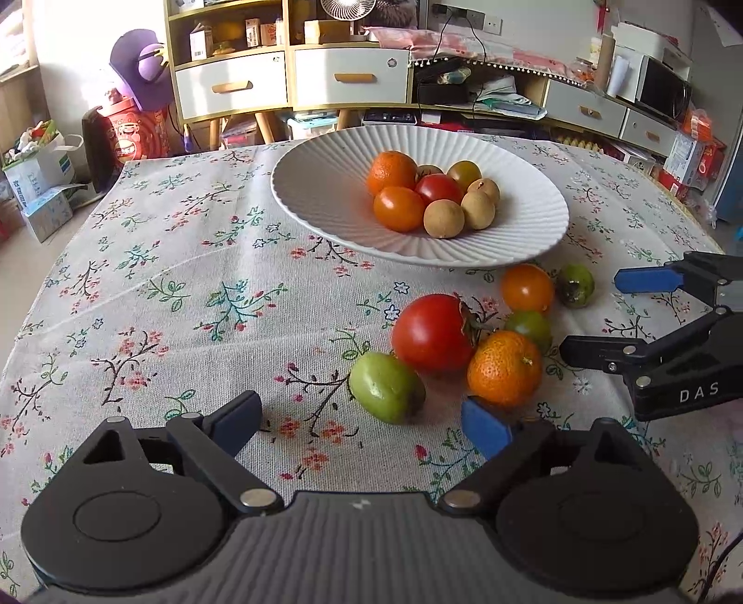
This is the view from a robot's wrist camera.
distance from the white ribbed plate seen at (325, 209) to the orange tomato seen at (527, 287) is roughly 11.2 cm
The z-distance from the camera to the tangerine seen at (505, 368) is 11.6 cm.
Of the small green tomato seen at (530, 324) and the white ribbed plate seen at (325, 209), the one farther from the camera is the white ribbed plate.
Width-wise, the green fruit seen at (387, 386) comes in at 2.9 cm.
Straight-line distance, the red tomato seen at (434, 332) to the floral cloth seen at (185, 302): 12.6 cm.
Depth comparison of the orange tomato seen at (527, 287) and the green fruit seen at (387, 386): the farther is the orange tomato.
